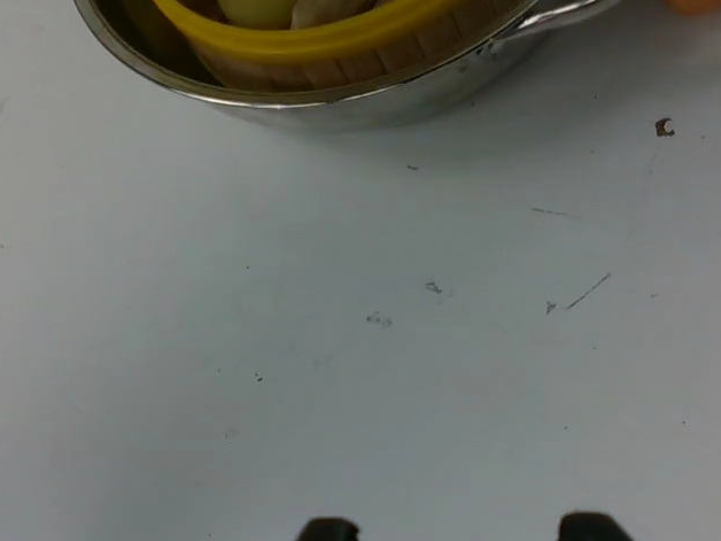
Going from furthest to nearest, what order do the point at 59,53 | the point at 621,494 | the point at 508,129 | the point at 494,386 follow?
the point at 59,53 → the point at 508,129 → the point at 494,386 → the point at 621,494

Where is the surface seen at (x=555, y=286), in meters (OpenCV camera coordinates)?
(0.084, 0.007, 0.445)

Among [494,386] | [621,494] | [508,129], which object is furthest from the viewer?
[508,129]

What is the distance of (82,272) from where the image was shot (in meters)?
0.531

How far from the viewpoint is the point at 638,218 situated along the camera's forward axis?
1.462 ft

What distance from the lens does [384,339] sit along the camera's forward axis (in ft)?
1.514

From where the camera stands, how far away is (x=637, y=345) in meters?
0.423

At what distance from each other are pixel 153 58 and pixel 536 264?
19.8 centimetres

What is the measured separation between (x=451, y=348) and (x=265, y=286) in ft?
0.323

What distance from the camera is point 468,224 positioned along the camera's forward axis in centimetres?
47.2

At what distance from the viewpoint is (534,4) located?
1.382ft

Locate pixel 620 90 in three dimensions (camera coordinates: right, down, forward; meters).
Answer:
(0.119, -0.082, 0.475)

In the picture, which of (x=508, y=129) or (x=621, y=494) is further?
(x=508, y=129)

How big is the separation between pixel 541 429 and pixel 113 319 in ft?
0.717

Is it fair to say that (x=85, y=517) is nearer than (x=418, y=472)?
No

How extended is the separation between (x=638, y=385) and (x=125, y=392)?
0.775 feet

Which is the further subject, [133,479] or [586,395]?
[133,479]

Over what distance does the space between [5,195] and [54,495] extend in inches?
6.82

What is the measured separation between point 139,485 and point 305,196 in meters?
0.155

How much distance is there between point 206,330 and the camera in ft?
1.619

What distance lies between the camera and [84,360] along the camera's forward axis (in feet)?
1.670

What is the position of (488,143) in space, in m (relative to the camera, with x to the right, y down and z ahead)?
(0.060, -0.059, 0.486)

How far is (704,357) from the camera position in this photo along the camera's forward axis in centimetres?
41.1
